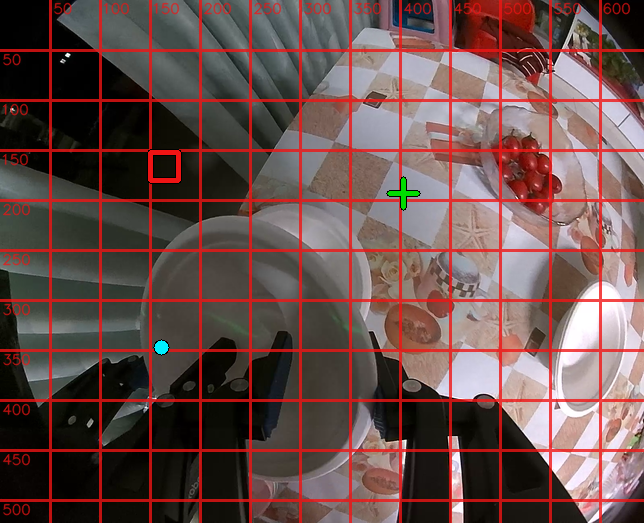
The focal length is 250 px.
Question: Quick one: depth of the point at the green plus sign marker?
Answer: about 8.4 in

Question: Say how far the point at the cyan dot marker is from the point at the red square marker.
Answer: about 55.6 in

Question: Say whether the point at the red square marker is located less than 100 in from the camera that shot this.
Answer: yes

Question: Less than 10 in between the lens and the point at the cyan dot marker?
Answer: yes

